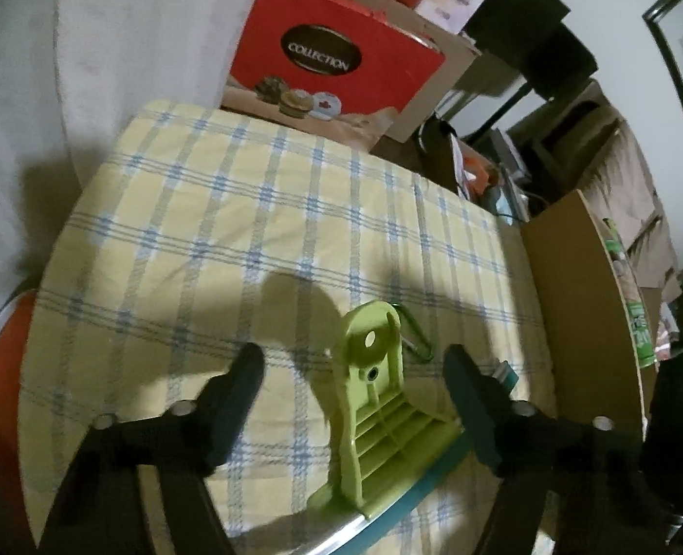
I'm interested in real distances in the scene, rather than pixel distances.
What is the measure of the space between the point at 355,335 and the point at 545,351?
237 mm

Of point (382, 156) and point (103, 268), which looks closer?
point (103, 268)

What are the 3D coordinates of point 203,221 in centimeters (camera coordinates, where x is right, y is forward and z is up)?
(-7.4, 14.8, 3.0)

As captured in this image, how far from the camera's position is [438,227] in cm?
23.0

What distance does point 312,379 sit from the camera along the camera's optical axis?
139mm

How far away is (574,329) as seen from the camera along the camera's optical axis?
0.728 feet

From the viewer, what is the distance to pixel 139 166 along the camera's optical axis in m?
0.14

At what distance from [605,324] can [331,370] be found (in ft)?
0.80

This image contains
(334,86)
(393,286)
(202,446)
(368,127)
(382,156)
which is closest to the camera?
(202,446)

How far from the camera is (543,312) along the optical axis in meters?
0.26

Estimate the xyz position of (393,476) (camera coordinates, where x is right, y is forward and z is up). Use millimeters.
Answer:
(24, 122, -97)

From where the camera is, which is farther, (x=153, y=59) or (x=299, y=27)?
(x=299, y=27)

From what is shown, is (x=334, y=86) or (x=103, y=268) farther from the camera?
(x=334, y=86)

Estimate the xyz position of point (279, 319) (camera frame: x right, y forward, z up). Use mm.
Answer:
(-31, 145, -21)

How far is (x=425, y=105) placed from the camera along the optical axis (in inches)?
19.64

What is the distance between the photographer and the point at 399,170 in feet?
0.77

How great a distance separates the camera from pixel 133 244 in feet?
0.41

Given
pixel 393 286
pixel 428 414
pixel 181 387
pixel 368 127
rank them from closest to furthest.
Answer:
pixel 181 387
pixel 428 414
pixel 393 286
pixel 368 127

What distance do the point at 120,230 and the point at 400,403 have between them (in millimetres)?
172

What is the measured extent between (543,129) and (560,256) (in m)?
0.88

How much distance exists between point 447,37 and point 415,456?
0.56 meters

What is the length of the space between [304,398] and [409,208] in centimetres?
15.6

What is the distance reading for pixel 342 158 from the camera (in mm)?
212
